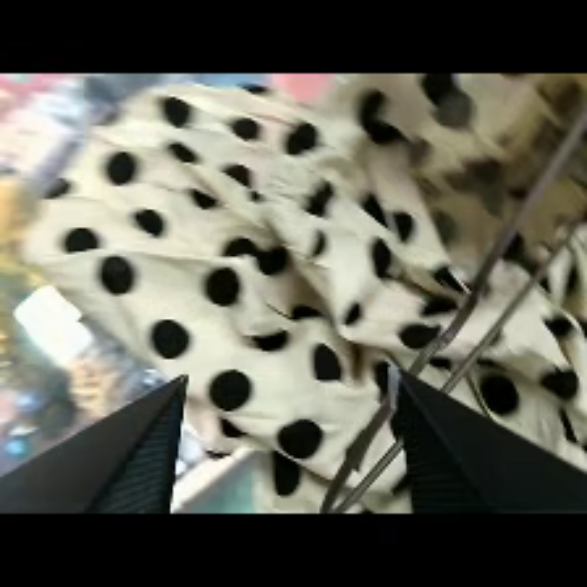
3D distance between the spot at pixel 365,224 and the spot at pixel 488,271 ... 82 mm
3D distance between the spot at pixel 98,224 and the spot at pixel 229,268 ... 82 mm
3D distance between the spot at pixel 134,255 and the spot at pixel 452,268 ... 194 mm
